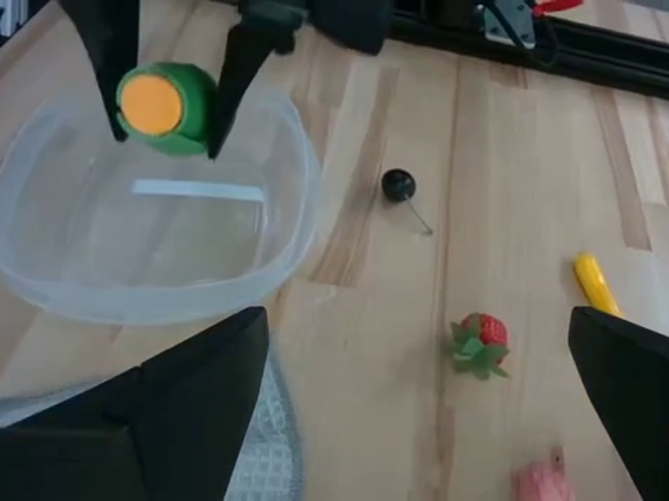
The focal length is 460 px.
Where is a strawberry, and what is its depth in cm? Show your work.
Location: (480, 333)
Edges: (453, 346), (506, 346)
Size in the image = 506 − 453 = 53 px
True size ≈ 3.0 cm
Distance from the camera = focal length × true size ÷ size in the image = 460 × 3.0 ÷ 53 = 26.0 cm
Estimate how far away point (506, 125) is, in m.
0.40
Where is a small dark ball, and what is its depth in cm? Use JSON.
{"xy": [399, 183], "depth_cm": 32.5}
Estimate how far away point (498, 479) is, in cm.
24.6
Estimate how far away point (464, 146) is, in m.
0.38
